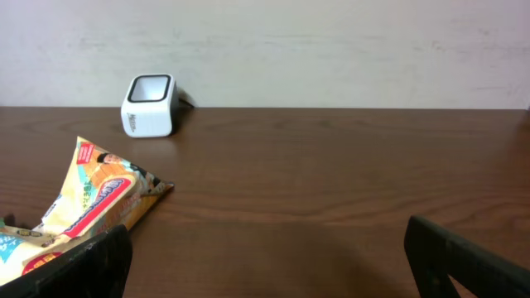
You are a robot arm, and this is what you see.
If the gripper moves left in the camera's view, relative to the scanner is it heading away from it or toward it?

toward it

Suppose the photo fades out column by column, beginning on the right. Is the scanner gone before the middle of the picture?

no

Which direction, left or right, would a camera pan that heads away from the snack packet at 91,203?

right

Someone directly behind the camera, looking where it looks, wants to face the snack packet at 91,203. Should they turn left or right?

left

